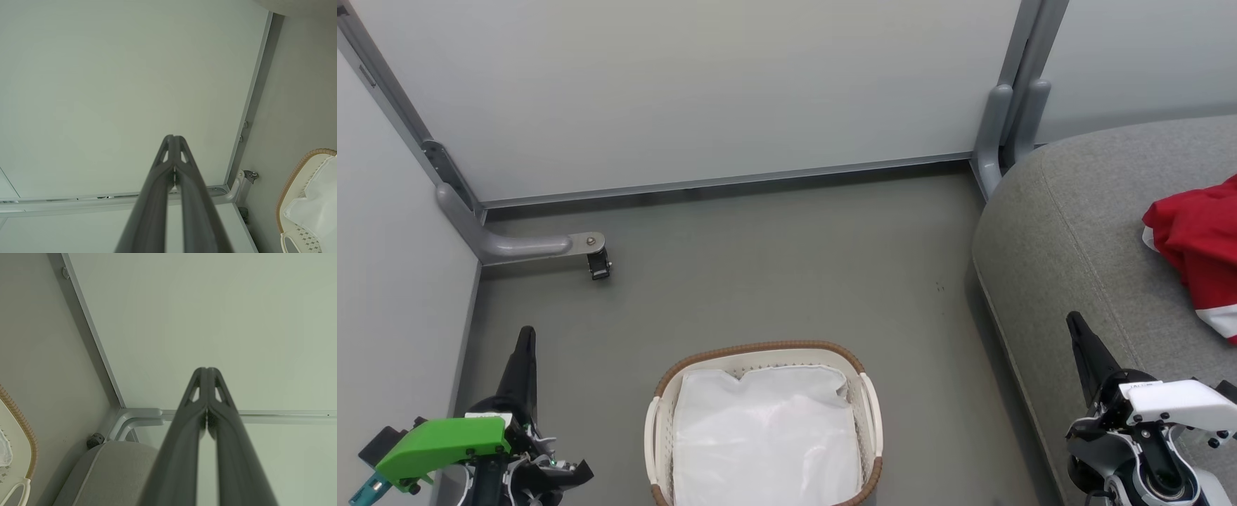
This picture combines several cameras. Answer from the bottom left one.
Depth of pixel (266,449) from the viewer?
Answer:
Roughly 97.9 cm
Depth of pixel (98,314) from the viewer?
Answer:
Roughly 71.3 cm
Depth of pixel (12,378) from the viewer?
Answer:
Roughly 57.1 cm
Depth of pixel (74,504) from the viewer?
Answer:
Roughly 61.8 cm
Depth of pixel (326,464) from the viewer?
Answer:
Roughly 96.3 cm
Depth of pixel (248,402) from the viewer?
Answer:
Roughly 83.6 cm
